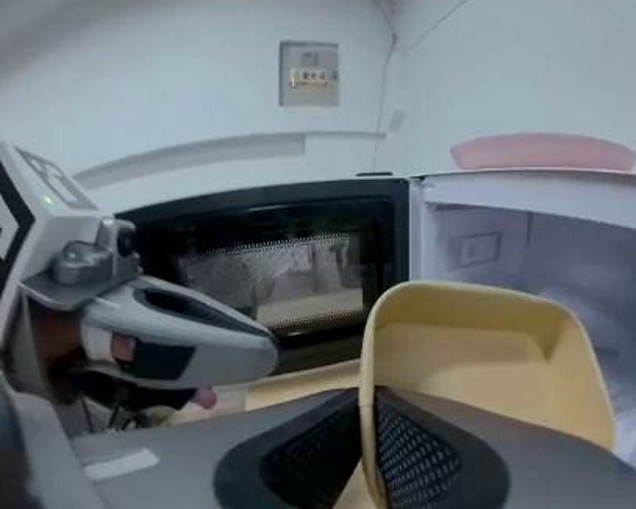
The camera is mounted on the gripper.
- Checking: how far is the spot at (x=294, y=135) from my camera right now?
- Looks like 179.1cm.
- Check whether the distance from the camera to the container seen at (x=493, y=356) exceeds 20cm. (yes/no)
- No
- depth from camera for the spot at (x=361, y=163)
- The depth is 189.3cm.
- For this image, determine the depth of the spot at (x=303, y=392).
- Maybe 28.2cm.
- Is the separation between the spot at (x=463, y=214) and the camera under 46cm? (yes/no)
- Yes
